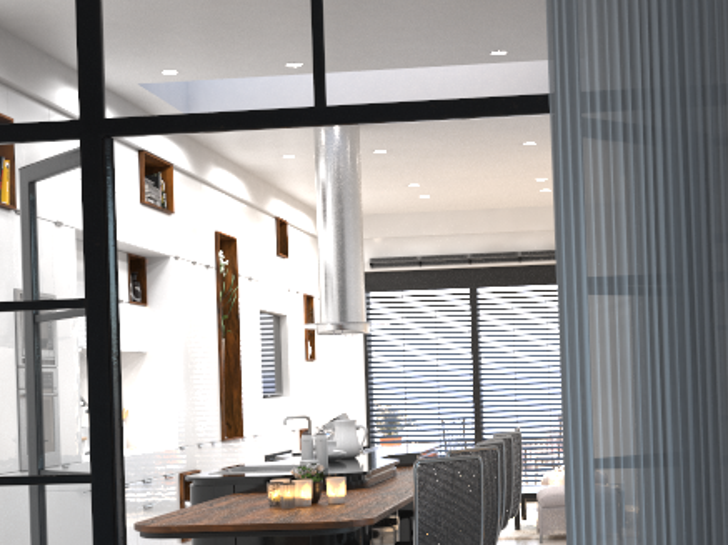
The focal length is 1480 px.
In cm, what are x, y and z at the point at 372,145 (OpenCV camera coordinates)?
(7, -104, 1230)

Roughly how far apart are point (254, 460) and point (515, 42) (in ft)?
31.3

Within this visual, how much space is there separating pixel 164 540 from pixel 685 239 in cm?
744

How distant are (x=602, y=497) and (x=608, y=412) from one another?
8.8 inches

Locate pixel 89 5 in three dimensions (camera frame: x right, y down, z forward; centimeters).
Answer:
(-80, -77, 444)

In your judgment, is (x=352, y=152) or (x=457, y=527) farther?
(x=352, y=152)

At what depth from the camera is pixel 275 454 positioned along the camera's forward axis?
14242 mm

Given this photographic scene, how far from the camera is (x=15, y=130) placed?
445 centimetres

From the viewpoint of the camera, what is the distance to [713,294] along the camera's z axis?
3824 millimetres

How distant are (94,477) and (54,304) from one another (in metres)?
0.52

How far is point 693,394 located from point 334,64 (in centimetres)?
141

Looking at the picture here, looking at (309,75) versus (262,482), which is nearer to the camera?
(309,75)

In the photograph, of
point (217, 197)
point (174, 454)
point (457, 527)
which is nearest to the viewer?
point (457, 527)

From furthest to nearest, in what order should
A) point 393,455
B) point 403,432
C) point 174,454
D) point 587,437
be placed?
point 403,432, point 174,454, point 393,455, point 587,437

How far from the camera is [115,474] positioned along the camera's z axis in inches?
170

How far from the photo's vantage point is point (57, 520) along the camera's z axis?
436 centimetres

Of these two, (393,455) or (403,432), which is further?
(403,432)

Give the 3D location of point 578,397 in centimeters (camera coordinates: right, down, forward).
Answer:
(57, 33, 386)

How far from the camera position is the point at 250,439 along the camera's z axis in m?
13.3

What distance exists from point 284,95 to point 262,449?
9656 mm

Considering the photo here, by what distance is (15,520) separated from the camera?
438 centimetres

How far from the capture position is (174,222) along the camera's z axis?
11.3m

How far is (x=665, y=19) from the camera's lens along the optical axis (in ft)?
12.8
